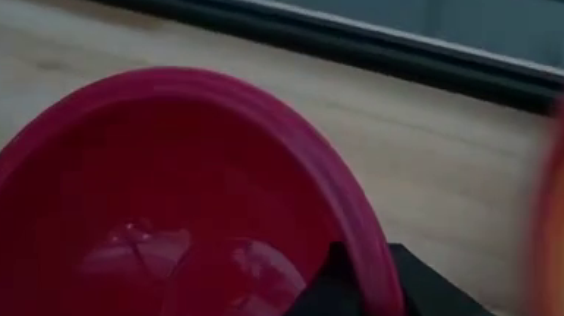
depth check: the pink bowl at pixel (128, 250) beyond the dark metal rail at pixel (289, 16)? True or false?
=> False.
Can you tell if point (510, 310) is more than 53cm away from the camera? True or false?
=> False.
